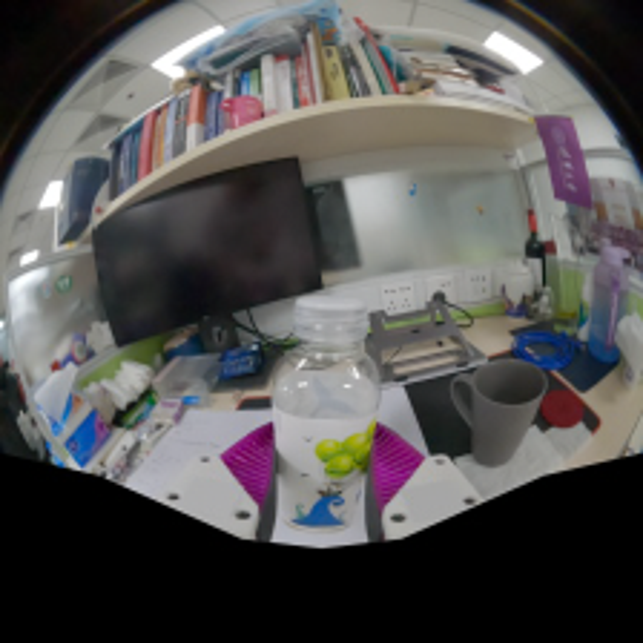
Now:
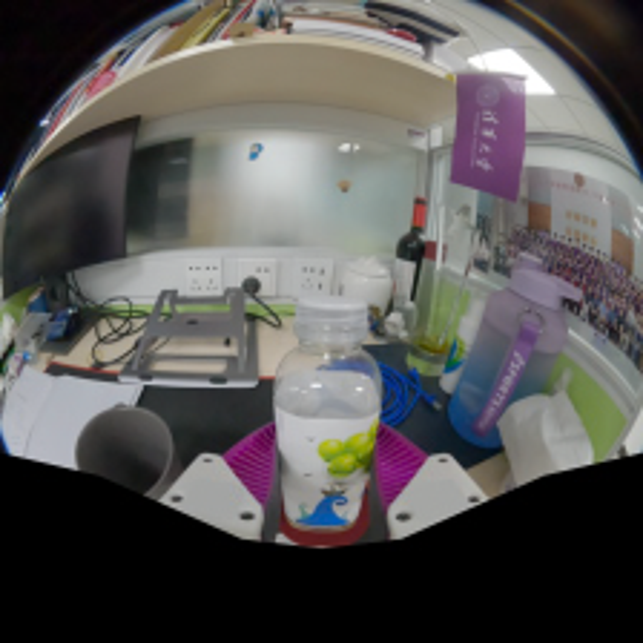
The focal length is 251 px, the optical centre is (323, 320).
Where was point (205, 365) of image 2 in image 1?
[440, 360]
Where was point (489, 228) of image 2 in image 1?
[578, 224]
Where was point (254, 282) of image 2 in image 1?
[441, 295]
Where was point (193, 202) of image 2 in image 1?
[373, 235]
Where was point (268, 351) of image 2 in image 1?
[475, 342]
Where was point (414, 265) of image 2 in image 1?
[540, 260]
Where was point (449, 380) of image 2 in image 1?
[583, 330]
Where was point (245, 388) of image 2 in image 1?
[482, 366]
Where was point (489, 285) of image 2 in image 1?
[590, 263]
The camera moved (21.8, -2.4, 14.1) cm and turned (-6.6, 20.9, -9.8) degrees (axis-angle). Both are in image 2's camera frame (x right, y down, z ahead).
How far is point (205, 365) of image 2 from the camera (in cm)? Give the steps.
Same point in image 1: (440, 360)
Lens distortion: too large to triangulate
Estimated depth ≈ 34.4 cm
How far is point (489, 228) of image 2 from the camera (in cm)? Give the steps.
Same point in image 1: (578, 224)
Lens distortion: too large to triangulate
Estimated depth ≈ 32.0 cm
